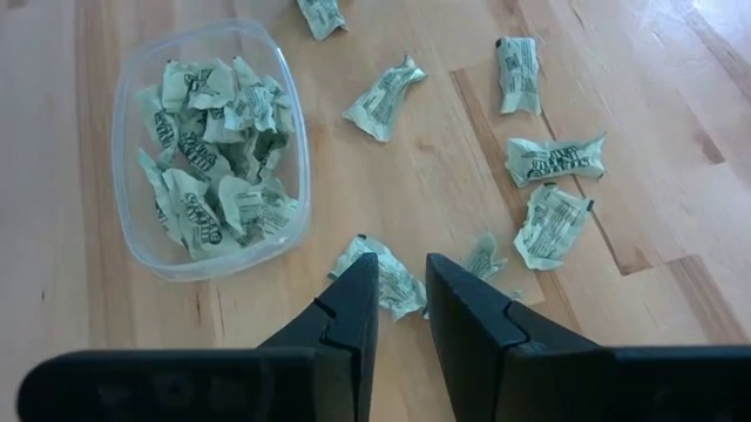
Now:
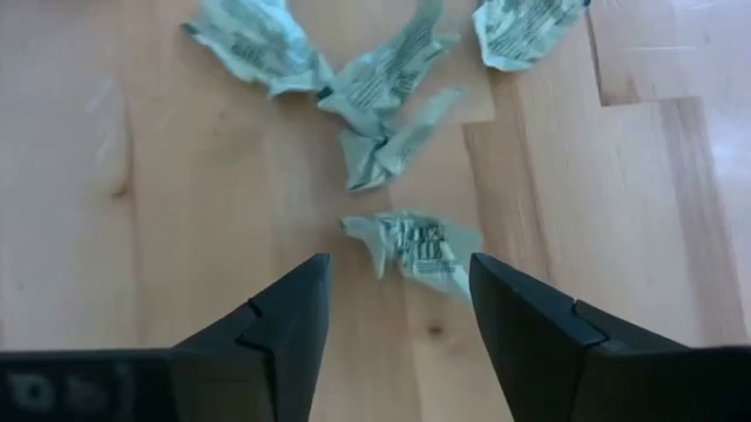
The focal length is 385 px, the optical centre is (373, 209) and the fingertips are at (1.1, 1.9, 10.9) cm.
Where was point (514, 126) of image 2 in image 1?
[560, 300]
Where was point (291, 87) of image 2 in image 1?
[408, 310]
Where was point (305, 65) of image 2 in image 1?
[411, 290]
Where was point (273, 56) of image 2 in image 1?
[390, 289]
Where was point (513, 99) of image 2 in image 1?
[555, 283]
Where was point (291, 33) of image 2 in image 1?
[397, 269]
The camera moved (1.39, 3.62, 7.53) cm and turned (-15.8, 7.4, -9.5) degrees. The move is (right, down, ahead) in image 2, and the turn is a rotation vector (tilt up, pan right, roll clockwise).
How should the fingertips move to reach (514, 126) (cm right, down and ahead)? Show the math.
Same point in image 1: (560, 300)
Lens distortion: small
With the camera's turn undone = (560, 300) rotated by (15.8, -7.4, 9.5) degrees = (489, 214)
Disparity in y = 214 - 126 = 88 px
Pixels from centre = 214 - 209 = 5 px
Depth = (focal length * move down - pixels from centre * move ahead) / disparity = (385 * 3.62 - 5 * 7.53) / 88 = (1393.7 - 37.65) / 88 = 1356.05 / 88 = 15.4 cm
Right of the camera = (x - centre x) * depth / focal length = (514 - 373) * 15.4 / 385 = 5.6 cm
Down from the camera = (y - centre y) * depth / focal length = (126 - 209) * 15.4 / 385 = -3.3 cm
Offset = (right, down, depth) - fingertips = (5.6, -3.3, 15.4) - (1.1, 1.9, 10.9) = (4.5, -5.2, 4.5) cm
If I closed now, would that point be between the fingertips? no
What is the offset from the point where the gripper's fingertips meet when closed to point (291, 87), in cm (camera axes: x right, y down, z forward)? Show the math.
Same point in image 1: (408, 310)
Lens distortion: small
With the camera's turn undone = (408, 310) rotated by (15.8, -7.4, 9.5) degrees = (350, 202)
Disparity in y = 202 - 87 = 115 px
Pixels from centre = 202 - 209 = -7 px
Depth = (focal length * move down - pixels from centre * move ahead) / disparity = (385 * 3.62 - (-7) * 7.53) / 115 = (1393.7 - (-52.71)) / 115 = 1446.41 / 115 = 12.6 cm
Right of the camera = (x - centre x) * depth / focal length = (291 - 373) * 12.6 / 385 = -2.7 cm
Down from the camera = (y - centre y) * depth / focal length = (87 - 209) * 12.6 / 385 = -4.0 cm
Offset = (right, down, depth) - fingertips = (-2.7, -4.0, 12.6) - (1.1, 1.9, 10.9) = (-3.8, -5.9, 1.7) cm
If I closed now, would that point be between the fingertips? no
